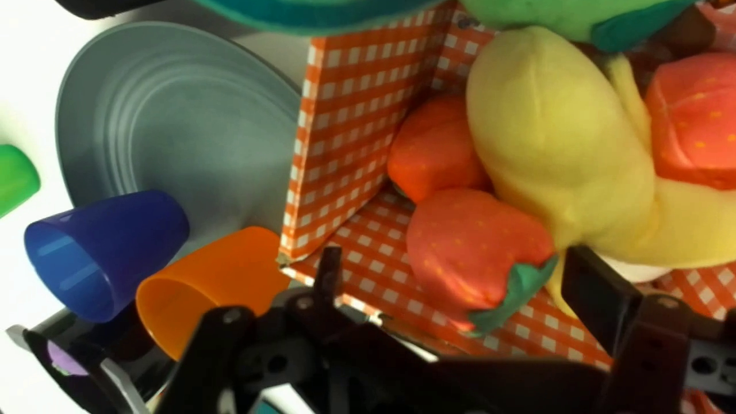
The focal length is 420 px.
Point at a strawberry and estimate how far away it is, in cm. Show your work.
Position in the image: (474, 253)
Edge pixels: (423, 200), (525, 302)
Span in the image = √((525 − 423)² + (302 − 200)²) = 144 px
Physical span ≈ 5.2 cm
Distance = focal length × physical span / span in the image = 420 × 5.2 / 144 = 15.2 cm
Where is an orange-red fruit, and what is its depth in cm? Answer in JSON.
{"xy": [434, 149], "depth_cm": 17.1}
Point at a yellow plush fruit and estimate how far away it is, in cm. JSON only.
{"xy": [552, 126], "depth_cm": 12.6}
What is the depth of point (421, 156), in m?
0.174
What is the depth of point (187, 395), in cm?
8.4
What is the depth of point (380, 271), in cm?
18.0
